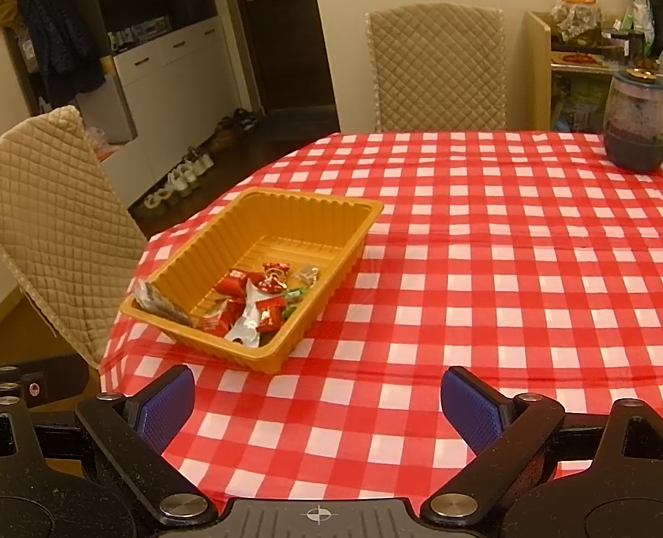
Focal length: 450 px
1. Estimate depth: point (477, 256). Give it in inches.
21.9
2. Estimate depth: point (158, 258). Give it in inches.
27.0
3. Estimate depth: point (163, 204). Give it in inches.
97.7
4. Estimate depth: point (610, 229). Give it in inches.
21.6
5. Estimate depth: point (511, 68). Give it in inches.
56.3
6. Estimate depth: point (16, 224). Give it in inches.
33.2
